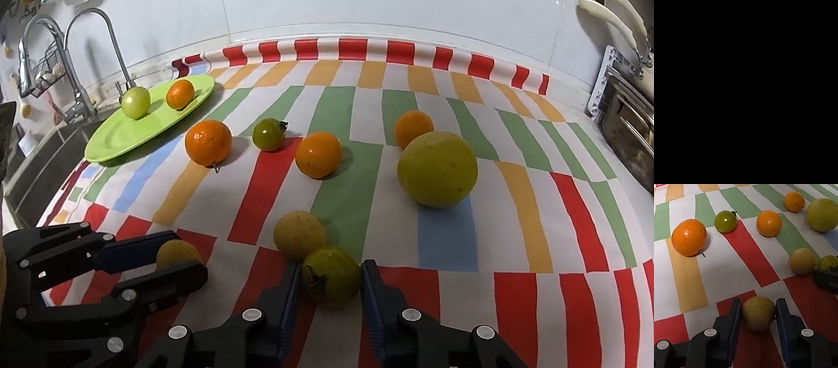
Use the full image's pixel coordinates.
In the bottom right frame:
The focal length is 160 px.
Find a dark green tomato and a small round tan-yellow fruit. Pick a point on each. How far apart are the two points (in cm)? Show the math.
Dark green tomato: pixel (726, 221), depth ≈ 18.6 cm
Small round tan-yellow fruit: pixel (758, 313), depth ≈ 10.5 cm
Offset in the image plane ≈ 9.2 cm
Depth offset = 18.6 − 10.5 = 8.1 cm
Straight-line distance = √(offset in the image plane² + depth offset²) = √(9.2² + 8.1²) = 12.3 cm
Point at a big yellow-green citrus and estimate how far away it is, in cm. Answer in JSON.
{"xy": [823, 214], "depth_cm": 19.2}
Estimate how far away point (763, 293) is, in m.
0.15
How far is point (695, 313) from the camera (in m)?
0.13
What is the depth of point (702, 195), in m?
0.27
